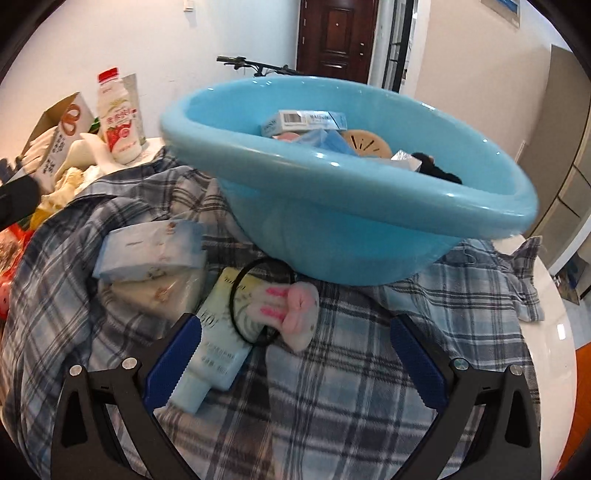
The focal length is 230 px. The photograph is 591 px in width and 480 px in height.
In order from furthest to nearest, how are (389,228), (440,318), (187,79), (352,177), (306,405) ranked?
(187,79)
(440,318)
(306,405)
(389,228)
(352,177)

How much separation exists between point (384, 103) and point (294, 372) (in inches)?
12.62

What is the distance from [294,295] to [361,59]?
13.043 feet

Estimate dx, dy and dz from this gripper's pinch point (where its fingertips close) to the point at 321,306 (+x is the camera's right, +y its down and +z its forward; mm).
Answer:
(18, 6, 36)

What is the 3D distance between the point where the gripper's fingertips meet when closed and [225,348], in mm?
50

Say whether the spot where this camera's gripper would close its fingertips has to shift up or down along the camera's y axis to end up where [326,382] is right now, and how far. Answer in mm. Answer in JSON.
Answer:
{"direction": "down", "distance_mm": 50}

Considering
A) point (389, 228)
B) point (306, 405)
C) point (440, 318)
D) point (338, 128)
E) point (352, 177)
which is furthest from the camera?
point (338, 128)

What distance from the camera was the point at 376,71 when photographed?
231.5 cm

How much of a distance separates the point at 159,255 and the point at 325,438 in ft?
0.524

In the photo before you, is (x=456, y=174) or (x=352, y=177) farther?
(x=456, y=174)

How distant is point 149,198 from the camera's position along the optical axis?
0.210 m

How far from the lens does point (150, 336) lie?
5.31 inches

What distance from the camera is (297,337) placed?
129 mm

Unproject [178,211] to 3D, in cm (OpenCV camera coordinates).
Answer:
(-12.3, -3.9, 21.4)

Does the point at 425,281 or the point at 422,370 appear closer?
the point at 422,370

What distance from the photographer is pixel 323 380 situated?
12.9 cm

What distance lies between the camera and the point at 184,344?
0.280ft

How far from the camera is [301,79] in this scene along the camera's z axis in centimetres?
23.8

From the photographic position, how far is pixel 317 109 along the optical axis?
26.0cm

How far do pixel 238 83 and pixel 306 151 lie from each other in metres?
0.221

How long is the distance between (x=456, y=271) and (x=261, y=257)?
0.185m

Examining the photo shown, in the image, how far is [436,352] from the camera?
7.1 cm

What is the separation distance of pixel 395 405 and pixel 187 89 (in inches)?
57.15

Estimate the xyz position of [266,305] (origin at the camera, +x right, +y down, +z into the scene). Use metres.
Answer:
(-0.017, 0.033, 0.129)

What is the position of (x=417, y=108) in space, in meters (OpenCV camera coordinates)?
(0.159, -0.182, 0.220)

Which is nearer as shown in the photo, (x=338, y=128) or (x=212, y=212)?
(x=212, y=212)

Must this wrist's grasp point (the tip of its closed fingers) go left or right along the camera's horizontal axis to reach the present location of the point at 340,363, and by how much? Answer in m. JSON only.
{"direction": "right", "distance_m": 0.029}
